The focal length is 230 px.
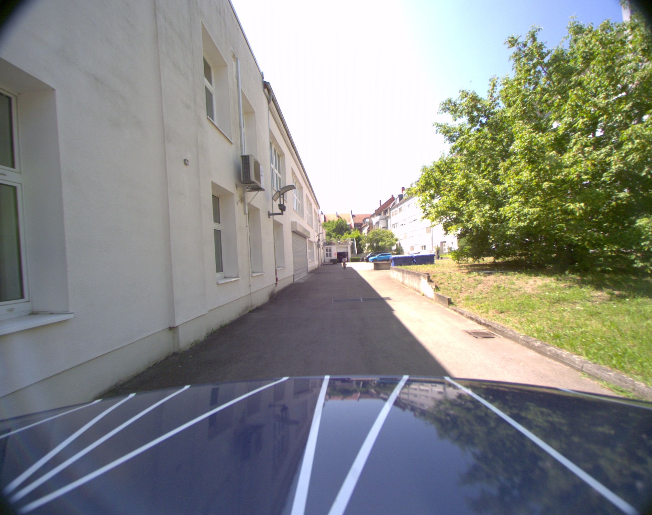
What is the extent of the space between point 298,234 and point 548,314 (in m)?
12.4

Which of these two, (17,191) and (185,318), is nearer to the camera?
(17,191)

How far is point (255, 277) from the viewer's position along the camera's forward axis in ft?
27.1

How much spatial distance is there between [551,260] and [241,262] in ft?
32.1

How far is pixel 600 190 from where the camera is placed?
615cm

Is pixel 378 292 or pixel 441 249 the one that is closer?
pixel 378 292

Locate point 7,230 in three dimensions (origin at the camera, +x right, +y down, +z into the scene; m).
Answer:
(-3.12, -0.27, 2.29)

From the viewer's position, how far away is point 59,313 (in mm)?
2327

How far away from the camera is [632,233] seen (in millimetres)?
6034

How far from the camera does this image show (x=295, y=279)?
581 inches

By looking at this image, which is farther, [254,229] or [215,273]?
[254,229]

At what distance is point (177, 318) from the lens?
12.5 feet

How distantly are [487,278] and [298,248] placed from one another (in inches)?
441

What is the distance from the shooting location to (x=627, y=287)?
19.2 feet

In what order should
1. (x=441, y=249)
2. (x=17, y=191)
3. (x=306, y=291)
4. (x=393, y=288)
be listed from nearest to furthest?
(x=17, y=191), (x=306, y=291), (x=393, y=288), (x=441, y=249)

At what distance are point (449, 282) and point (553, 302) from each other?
3.06m

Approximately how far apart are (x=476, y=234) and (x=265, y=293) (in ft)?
25.0

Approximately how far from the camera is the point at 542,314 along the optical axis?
522 centimetres

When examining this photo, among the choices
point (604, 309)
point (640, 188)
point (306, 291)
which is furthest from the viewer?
point (306, 291)

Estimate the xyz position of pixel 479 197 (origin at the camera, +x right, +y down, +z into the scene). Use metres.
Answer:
(5.23, -2.06, 7.98)

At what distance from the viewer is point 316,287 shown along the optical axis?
502 inches

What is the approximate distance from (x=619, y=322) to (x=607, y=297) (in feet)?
4.40

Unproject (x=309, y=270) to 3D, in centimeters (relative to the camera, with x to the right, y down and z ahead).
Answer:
(-161, 125, 2186)
